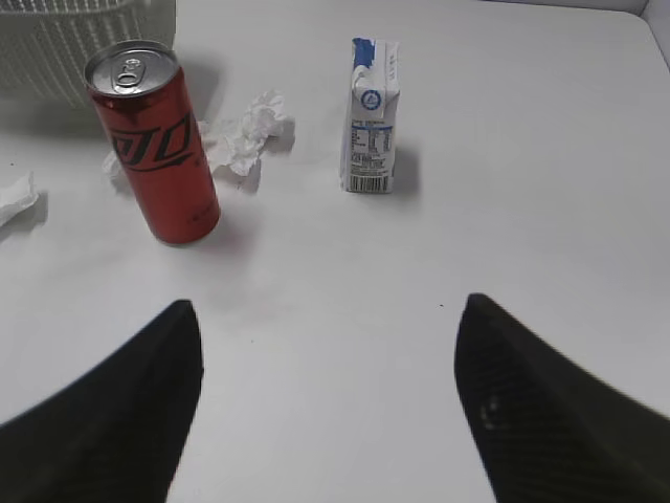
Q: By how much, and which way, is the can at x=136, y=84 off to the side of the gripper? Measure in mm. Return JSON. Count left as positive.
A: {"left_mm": 107}
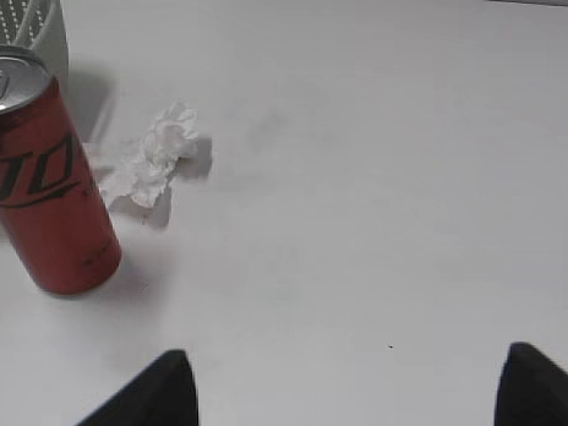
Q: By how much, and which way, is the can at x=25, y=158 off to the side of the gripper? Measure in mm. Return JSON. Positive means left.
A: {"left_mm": 154}
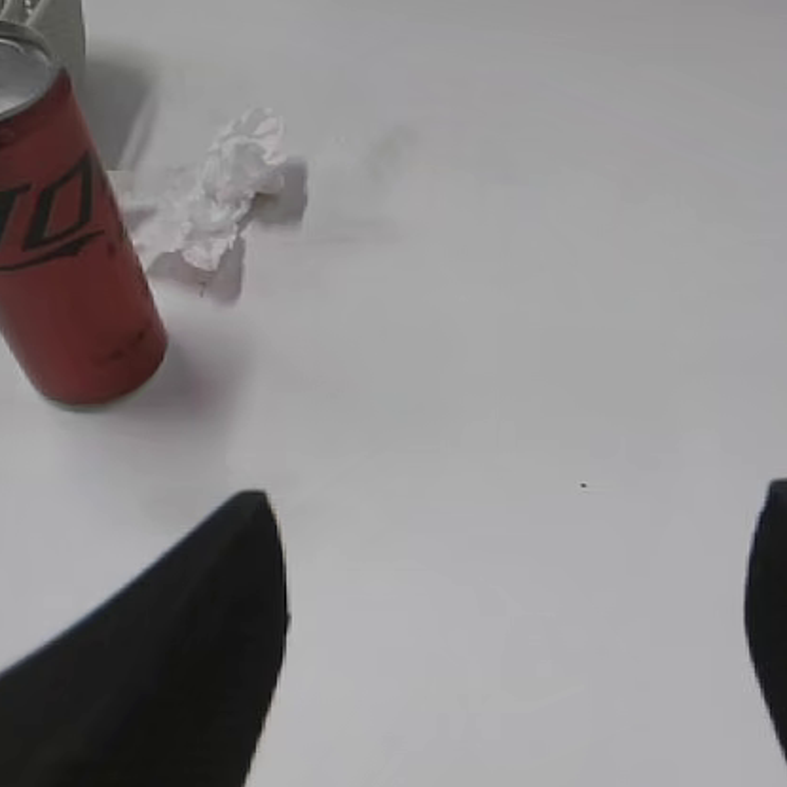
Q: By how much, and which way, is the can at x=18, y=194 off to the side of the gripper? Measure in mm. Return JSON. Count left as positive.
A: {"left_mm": 154}
